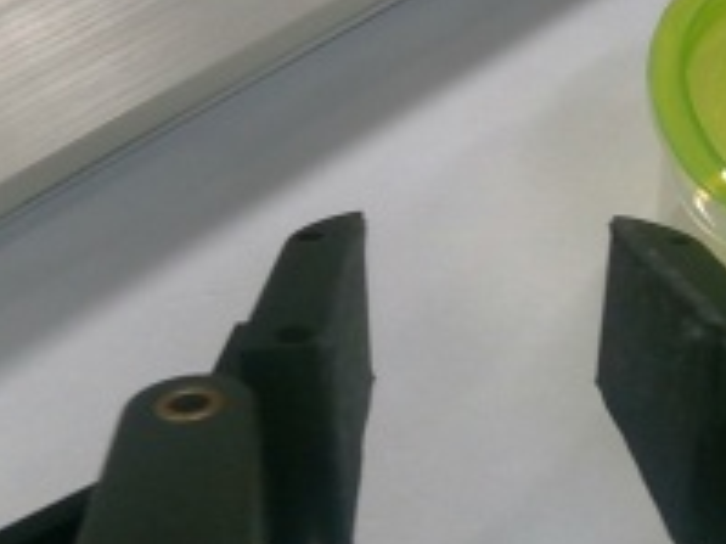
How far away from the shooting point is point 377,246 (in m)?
0.21

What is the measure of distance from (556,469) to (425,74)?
13.5 cm

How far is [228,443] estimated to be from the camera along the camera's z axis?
71mm

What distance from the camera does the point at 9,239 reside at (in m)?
0.22

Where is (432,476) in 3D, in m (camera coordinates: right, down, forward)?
(0.016, 0.045, 0.173)

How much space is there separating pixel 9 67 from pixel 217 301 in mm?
99

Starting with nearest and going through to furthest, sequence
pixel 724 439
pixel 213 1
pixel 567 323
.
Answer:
pixel 724 439 < pixel 567 323 < pixel 213 1

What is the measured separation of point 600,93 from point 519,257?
0.232 feet

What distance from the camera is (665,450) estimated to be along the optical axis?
0.09 m

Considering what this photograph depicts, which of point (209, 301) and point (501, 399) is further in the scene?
point (209, 301)

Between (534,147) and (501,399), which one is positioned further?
(534,147)

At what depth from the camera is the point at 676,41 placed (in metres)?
0.16

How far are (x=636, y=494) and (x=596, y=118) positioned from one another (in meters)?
0.12

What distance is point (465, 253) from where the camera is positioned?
20.9 cm

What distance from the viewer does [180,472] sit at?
68mm

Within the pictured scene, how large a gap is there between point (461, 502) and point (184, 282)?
3.57 inches

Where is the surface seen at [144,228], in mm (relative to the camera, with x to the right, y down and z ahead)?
(-58, -12, 221)

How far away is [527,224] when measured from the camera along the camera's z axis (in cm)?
21.4

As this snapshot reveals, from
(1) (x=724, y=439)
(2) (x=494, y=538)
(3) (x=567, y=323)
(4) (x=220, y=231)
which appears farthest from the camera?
(4) (x=220, y=231)

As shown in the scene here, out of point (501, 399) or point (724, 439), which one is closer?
point (724, 439)

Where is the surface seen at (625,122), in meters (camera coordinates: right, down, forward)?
(0.080, -0.045, 0.235)

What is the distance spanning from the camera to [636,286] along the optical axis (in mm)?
98

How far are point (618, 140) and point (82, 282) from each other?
155mm
